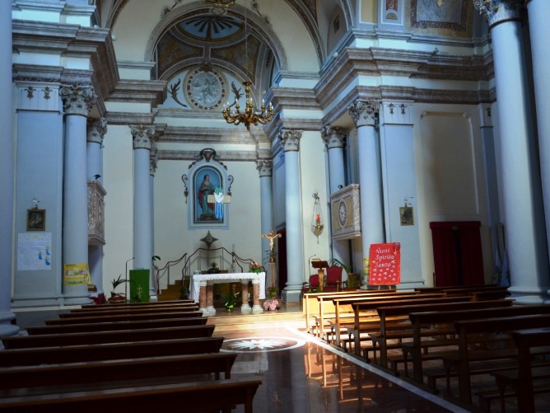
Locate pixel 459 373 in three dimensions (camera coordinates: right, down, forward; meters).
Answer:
(1.70, 1.54, 4.83)

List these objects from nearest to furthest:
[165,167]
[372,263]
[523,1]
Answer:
1. [523,1]
2. [372,263]
3. [165,167]

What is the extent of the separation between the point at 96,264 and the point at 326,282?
6414 mm

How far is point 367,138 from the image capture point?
552 inches

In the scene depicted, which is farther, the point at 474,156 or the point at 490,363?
the point at 474,156

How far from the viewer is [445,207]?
46.6 feet

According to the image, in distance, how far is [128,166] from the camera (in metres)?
15.3

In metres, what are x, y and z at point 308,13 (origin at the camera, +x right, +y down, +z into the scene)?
(1.10, -6.38, 17.34)

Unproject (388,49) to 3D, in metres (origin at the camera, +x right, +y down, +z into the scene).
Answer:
(2.99, -4.16, 13.82)

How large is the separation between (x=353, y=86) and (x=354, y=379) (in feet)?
32.0

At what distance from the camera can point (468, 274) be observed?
14.1 meters

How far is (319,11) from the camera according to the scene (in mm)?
17026

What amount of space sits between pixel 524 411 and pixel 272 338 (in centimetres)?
664

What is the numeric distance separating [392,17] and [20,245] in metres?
11.0

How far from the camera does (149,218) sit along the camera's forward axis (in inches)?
617

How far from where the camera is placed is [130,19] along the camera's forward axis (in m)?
16.3

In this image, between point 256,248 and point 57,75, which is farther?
point 256,248

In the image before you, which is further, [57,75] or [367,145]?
[367,145]

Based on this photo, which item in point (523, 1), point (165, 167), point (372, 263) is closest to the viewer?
point (523, 1)

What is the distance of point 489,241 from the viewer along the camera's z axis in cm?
1443

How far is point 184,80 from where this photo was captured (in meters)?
22.0

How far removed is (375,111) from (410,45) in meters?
2.23

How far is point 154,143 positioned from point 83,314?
13.0m
